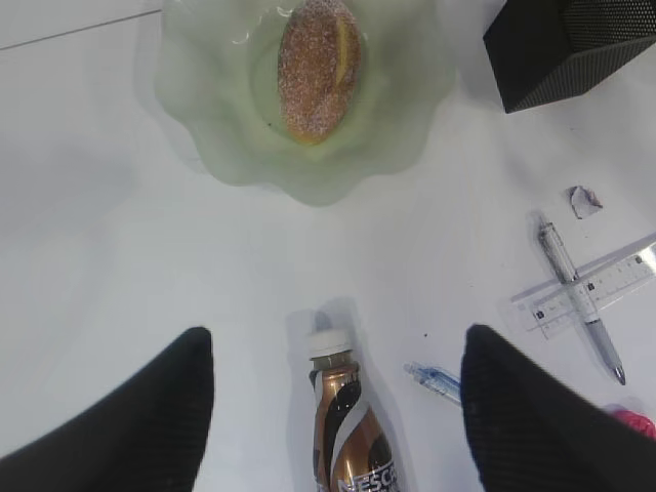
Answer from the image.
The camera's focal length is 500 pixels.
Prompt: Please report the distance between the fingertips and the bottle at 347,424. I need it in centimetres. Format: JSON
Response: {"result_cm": 24.8}

